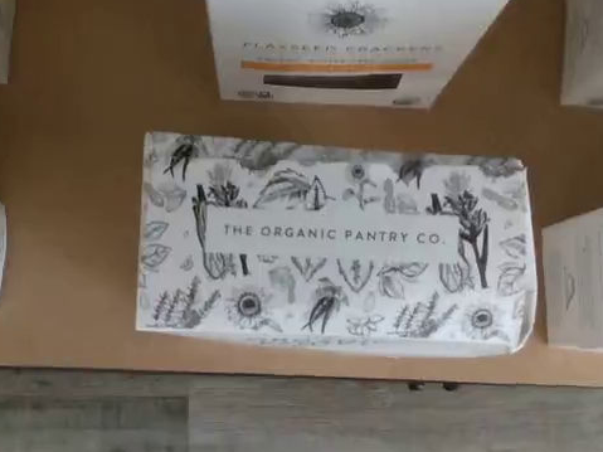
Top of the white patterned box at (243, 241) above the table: 194 mm.
